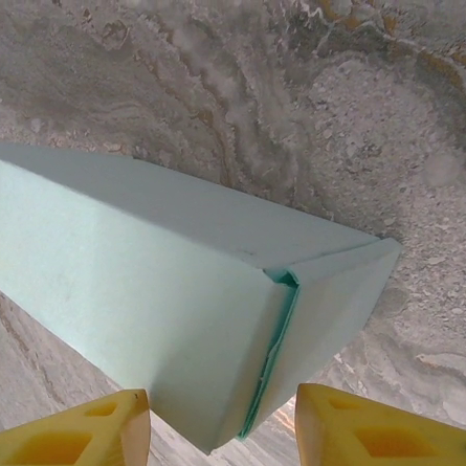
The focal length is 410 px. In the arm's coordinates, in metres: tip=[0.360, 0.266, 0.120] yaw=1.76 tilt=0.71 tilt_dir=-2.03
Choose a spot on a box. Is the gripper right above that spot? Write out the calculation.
Box: at (112, 283)
Going straight down, the gripper lands at: (222, 406)
Error right in the image: about -0.030 m
Error up in the image: about 0.027 m
Image right, in the arm's axes = (cos(yaw), sin(yaw)) = (cos(1.76), sin(1.76)) = (-0.188, 0.982)
Image up, in the arm's axes = (-sin(yaw), cos(yaw)) = (-0.982, -0.188)
Move = error right * image right + error up * image up = -0.030 * (-0.188, 0.982) + 0.027 * (-0.982, -0.188) = (-0.021, -0.035) m
Goal = tip + move = (0.360, 0.266) + (-0.021, -0.035) = (0.339, 0.231) m
Distance to move = sqrt((-0.021)^2 + (-0.035)^2) = 0.041 m
Lined up (within 0.02 m)? 0.041 >= 0.02, so no
